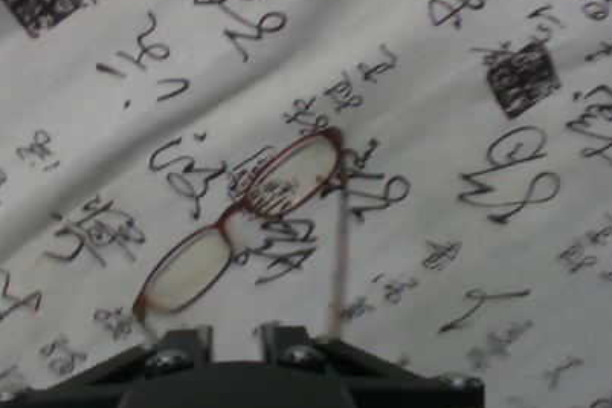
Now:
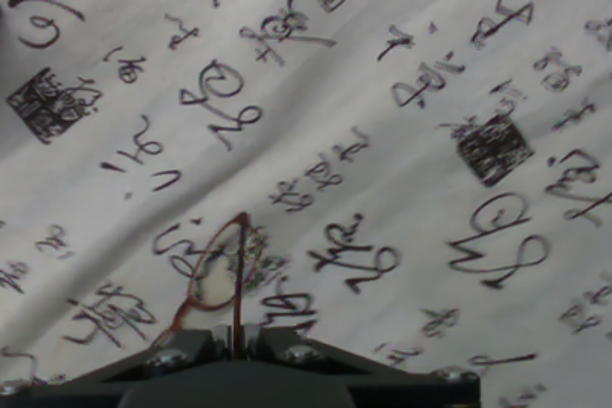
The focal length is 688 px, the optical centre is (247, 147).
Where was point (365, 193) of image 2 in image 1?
[384, 117]
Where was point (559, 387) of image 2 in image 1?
[549, 321]
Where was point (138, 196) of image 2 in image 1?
[137, 105]
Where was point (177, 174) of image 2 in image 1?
[184, 84]
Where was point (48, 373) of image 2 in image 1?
[21, 291]
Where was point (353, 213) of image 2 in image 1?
[369, 138]
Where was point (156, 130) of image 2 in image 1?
[164, 31]
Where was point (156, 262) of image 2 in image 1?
[152, 178]
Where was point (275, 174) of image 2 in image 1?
[292, 91]
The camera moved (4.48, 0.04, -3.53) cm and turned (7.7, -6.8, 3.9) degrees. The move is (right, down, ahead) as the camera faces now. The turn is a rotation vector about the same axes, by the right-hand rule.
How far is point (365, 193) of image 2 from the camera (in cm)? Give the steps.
Match in image 1: (384, 117)
Lens distortion: small
Without the rotation = (384, 117) rotated by (-7.7, 6.8, -3.9) degrees = (473, 198)
Disparity in x = 473 - 365 = 108 px
Pixels from centre = 473 - 247 = 226 px
Depth = (focal length · move right - pixels from centre · move ahead) / disparity = (688 · 4.48 - 226 · (-3.53)) / 108 = (3082.24 - (-797.78)) / 108 = 3880.02 / 108 = 35.9 cm
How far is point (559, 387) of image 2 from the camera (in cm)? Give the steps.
Match in image 1: (549, 321)
Lens distortion: small
Without the rotation = (549, 321) rotated by (-7.7, 6.8, -3.9) degrees = (685, 412)
Disparity in x = 685 - 559 = 126 px
Pixels from centre = 685 - 247 = 438 px
Depth = (focal length · move right - pixels from centre · move ahead) / disparity = (688 · 4.48 - 438 · (-3.53)) / 126 = (3082.24 - (-1546.14)) / 126 = 4628.38 / 126 = 36.7 cm
